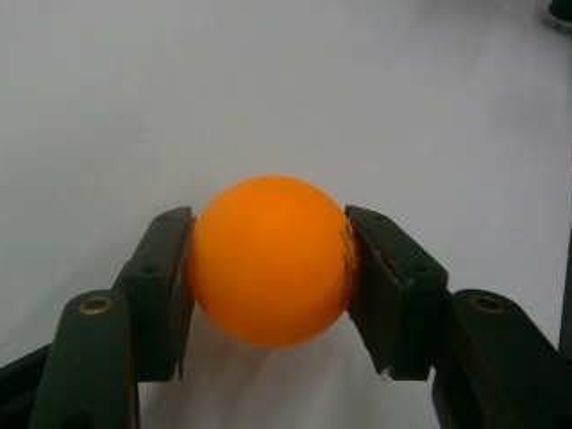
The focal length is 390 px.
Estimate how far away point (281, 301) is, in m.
0.068
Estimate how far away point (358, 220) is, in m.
0.083
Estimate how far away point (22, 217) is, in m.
0.127
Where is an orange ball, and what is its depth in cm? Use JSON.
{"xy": [270, 263], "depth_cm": 6.8}
